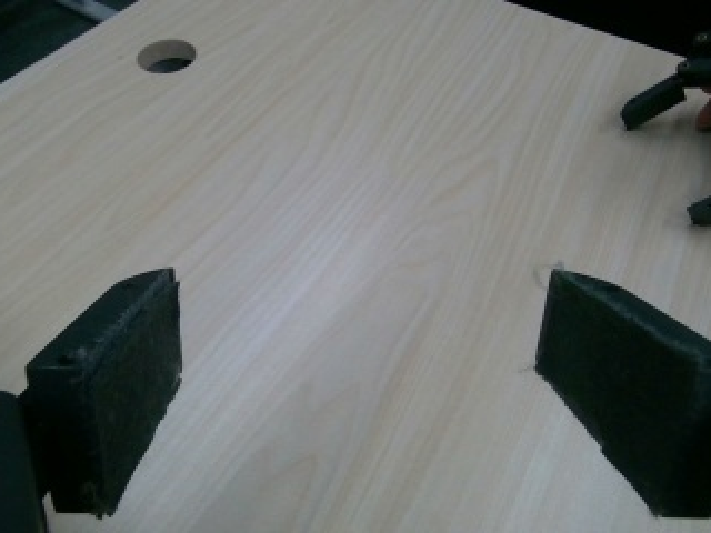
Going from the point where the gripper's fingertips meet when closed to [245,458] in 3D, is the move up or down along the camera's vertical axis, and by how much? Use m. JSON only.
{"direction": "down", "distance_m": 0.084}

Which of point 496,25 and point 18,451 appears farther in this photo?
point 496,25

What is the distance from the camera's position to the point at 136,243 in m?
0.29

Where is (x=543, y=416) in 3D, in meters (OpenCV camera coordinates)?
(0.095, 0.076, 0.252)

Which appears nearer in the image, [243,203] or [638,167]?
[243,203]

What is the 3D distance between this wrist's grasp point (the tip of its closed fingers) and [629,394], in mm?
56

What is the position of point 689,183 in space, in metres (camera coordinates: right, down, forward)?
(0.235, -0.059, 0.357)

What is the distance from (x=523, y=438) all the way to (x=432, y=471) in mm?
50

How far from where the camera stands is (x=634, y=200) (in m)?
0.34

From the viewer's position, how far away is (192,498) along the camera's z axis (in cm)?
21.5

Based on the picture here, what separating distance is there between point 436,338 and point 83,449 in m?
0.22

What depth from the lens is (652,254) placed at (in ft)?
1.04

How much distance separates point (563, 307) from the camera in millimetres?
94

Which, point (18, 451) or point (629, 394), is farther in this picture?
point (629, 394)

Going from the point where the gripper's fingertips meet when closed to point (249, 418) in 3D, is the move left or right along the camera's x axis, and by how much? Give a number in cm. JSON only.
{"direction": "left", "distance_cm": 5.3}

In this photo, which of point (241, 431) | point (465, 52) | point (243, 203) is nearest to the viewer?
point (241, 431)

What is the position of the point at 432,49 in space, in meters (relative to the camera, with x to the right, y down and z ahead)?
(0.066, -0.189, 0.425)

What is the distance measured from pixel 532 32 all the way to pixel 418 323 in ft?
1.07

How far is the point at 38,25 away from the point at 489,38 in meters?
1.75

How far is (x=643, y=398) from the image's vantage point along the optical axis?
0.08m

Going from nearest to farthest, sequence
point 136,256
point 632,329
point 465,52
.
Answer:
point 632,329 → point 136,256 → point 465,52

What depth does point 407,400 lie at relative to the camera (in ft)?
0.82

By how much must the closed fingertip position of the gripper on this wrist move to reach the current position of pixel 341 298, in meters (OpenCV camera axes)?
(-0.009, 0.011, 0.165)

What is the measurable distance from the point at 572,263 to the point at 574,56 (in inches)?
9.00

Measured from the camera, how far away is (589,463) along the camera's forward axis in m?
0.24

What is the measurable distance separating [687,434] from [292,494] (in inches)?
7.38

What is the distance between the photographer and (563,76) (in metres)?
0.42
